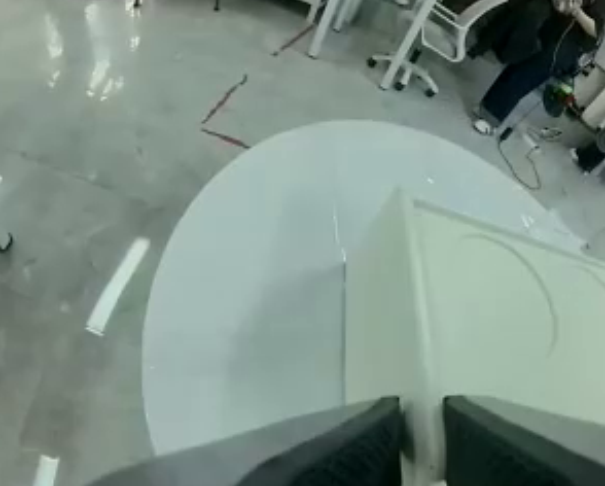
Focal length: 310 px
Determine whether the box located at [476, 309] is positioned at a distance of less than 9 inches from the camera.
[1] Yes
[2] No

[1]

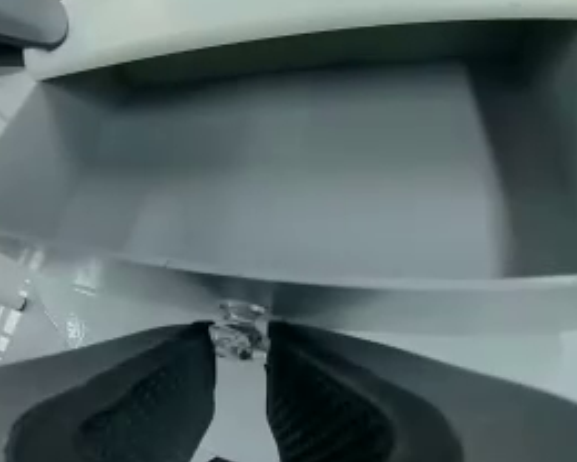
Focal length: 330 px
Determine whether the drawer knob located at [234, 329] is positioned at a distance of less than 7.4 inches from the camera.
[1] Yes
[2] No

[1]

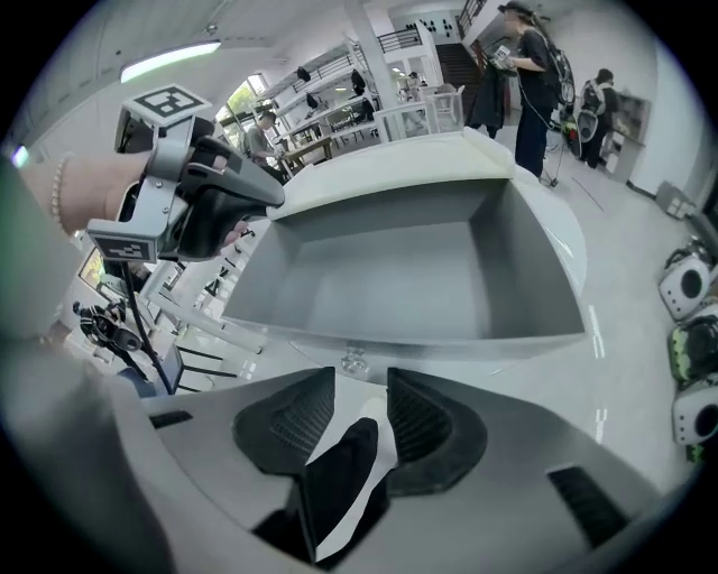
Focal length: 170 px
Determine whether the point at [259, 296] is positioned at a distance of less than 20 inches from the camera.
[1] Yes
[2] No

[1]

